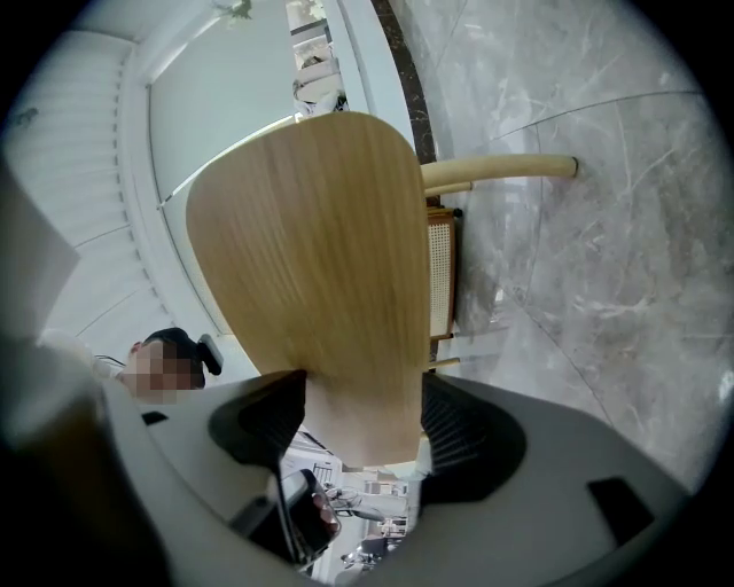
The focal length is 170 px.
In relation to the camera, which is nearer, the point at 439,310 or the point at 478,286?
the point at 478,286

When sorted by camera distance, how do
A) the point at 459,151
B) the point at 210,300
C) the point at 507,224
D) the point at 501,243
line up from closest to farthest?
the point at 507,224, the point at 501,243, the point at 459,151, the point at 210,300

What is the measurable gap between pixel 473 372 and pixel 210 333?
2667 millimetres

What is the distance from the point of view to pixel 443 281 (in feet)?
2.449

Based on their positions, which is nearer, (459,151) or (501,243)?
(501,243)

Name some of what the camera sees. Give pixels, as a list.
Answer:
- table leg (492,170)

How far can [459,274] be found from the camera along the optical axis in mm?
755

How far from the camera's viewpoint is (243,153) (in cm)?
4.5

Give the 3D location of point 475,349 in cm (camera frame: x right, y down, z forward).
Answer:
(45.2, 25.0, 62.9)

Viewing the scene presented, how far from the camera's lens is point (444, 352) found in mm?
1141

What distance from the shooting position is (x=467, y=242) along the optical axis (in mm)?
617

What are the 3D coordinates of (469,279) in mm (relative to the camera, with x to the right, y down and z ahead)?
(421, -40, 645)

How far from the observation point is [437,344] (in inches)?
50.61

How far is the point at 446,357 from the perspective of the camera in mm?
1093

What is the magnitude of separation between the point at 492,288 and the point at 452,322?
0.512m

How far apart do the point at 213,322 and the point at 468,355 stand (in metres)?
2.600

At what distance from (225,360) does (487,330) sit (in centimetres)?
264.9

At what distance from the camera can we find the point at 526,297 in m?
0.313
